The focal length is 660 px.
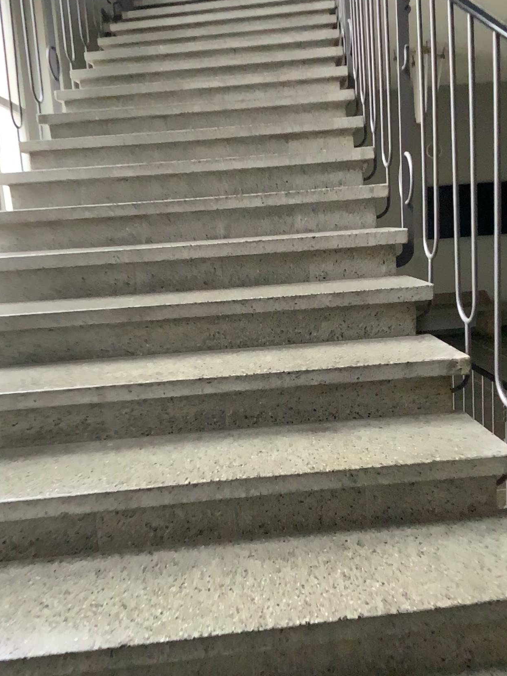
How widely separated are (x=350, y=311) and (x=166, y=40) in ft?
10.4

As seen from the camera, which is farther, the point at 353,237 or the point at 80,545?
the point at 353,237

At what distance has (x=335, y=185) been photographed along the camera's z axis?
267 centimetres

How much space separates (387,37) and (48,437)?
1.84 m

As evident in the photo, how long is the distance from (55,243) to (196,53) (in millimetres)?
2215

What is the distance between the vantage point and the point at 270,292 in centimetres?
199

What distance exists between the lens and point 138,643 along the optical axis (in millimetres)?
1155

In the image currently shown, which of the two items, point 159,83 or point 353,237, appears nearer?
point 353,237

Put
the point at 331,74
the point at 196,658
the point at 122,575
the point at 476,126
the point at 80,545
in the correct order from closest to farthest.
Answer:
1. the point at 196,658
2. the point at 122,575
3. the point at 80,545
4. the point at 476,126
5. the point at 331,74

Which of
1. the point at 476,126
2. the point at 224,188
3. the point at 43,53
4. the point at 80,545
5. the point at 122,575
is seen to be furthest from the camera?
the point at 43,53

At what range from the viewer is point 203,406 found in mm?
1768

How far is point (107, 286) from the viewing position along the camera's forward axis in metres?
2.27

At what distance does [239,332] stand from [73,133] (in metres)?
1.78

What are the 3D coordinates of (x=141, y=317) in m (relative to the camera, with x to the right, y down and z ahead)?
(-0.34, -0.06, 2.01)

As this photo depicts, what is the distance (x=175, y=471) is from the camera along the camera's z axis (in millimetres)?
1513

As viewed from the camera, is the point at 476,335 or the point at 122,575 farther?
the point at 476,335

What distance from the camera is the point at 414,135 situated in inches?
84.3

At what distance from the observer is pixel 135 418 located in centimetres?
175

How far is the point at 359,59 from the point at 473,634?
242 centimetres

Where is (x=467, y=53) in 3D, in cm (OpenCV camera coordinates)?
(54, -71, 163)

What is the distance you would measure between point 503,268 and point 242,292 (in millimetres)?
772

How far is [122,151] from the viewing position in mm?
3037

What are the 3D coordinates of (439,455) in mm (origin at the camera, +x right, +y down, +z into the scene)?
(421, 266, 1481)
